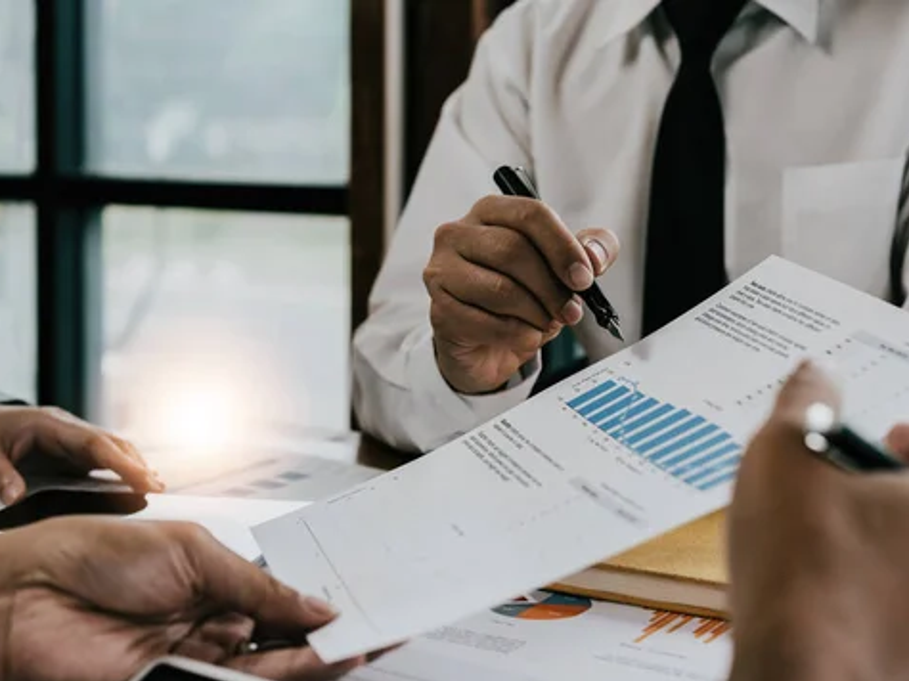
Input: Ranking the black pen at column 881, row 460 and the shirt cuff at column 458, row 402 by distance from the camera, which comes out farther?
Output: Comparing the shirt cuff at column 458, row 402 and the black pen at column 881, row 460, the more distant object is the shirt cuff.
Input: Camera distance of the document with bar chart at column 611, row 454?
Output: The distance between the camera and the document with bar chart at column 611, row 454 comes out to 80.0 centimetres.
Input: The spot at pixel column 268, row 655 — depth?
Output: Measured from the camera, the spot at pixel column 268, row 655 is 76.3 centimetres away.
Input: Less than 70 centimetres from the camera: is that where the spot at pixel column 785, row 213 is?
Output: no
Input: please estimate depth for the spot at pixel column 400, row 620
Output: Measured from the camera, the spot at pixel column 400, row 620 is 73.0 centimetres away.
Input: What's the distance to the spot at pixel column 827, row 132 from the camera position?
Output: Looking through the camera, the spot at pixel column 827, row 132 is about 126.0 centimetres away.
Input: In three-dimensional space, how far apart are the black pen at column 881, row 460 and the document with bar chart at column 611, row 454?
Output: The estimated distance from the document with bar chart at column 611, row 454 to the black pen at column 881, row 460 is 17.6 centimetres.
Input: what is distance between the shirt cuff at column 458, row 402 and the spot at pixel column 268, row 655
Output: The distance separating the shirt cuff at column 458, row 402 and the spot at pixel column 268, row 655 is roughly 42.9 centimetres.
